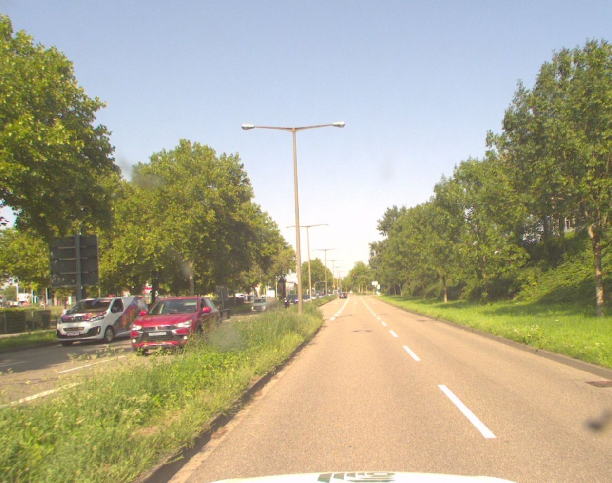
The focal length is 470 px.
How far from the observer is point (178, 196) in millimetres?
39178

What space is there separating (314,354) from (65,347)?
38.7ft

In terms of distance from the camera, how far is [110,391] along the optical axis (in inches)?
200

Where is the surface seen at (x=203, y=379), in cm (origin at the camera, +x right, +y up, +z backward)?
(-151, -205, -708)

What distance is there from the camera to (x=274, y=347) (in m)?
10.4

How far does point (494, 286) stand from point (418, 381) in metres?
32.3

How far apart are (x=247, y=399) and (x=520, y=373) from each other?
16.9ft

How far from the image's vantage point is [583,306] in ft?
67.5

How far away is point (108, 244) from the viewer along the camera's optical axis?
42.3 meters

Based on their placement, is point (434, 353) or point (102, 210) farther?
point (102, 210)

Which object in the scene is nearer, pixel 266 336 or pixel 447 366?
pixel 447 366

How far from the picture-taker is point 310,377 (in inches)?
338

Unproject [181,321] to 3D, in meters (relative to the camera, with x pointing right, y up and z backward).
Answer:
(-3.40, -2.23, -13.39)

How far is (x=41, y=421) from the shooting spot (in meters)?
4.14

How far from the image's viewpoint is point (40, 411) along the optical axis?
176 inches

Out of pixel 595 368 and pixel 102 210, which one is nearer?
pixel 595 368

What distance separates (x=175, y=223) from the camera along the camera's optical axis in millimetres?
40024

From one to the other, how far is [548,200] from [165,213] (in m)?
30.8

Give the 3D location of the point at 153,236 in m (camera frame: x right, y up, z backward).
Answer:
(-11.67, 0.26, -38.32)

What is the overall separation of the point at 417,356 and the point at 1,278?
132ft

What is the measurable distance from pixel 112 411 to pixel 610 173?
16394 millimetres

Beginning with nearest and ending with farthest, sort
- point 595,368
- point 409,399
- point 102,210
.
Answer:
point 409,399
point 595,368
point 102,210

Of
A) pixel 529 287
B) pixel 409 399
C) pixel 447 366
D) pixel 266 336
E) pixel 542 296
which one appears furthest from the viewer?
pixel 529 287
